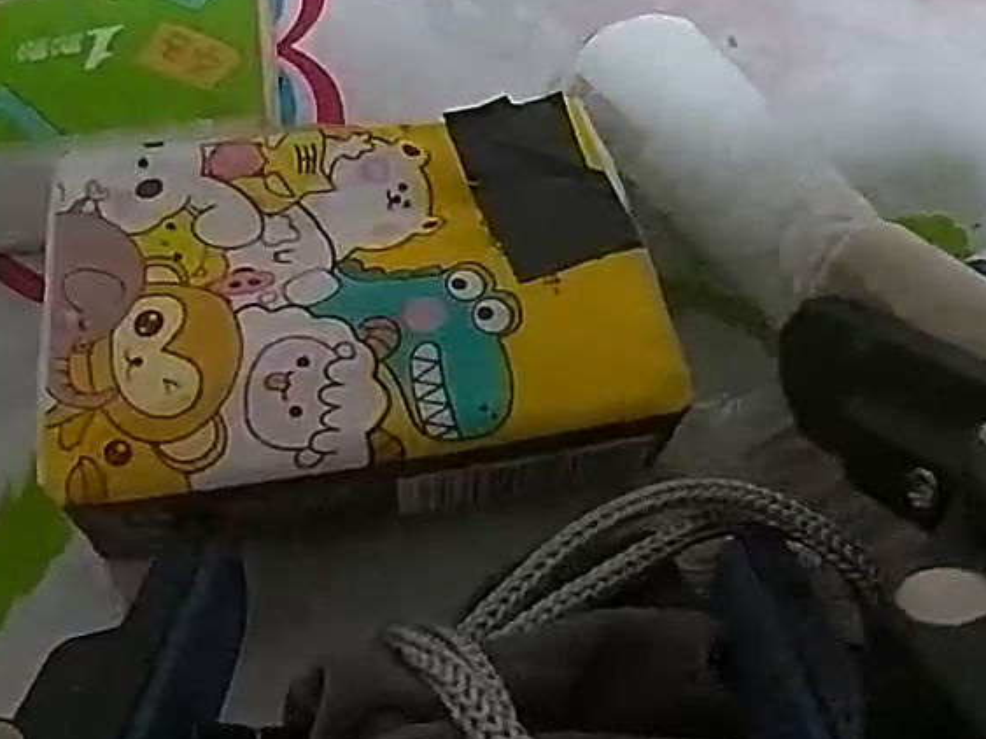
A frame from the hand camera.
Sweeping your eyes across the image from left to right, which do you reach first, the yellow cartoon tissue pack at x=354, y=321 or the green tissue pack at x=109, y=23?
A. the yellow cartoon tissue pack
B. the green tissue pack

B

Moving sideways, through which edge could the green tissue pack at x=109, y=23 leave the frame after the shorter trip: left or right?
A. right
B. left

B

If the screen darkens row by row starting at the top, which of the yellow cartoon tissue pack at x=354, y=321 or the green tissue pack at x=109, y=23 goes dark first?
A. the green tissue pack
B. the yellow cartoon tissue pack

A

